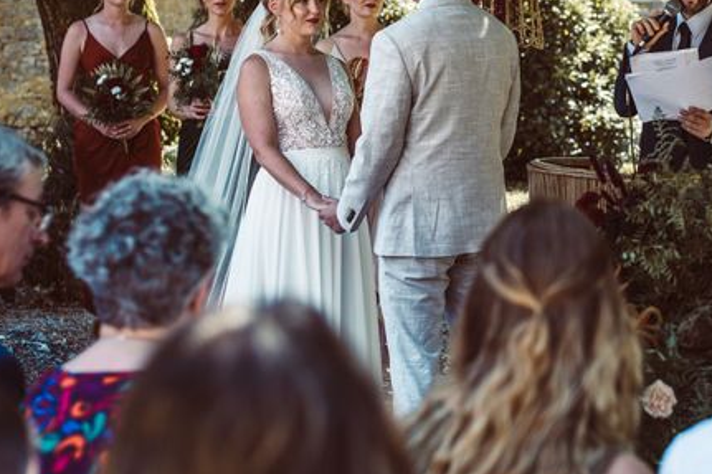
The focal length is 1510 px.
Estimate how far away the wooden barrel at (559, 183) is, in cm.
676.6
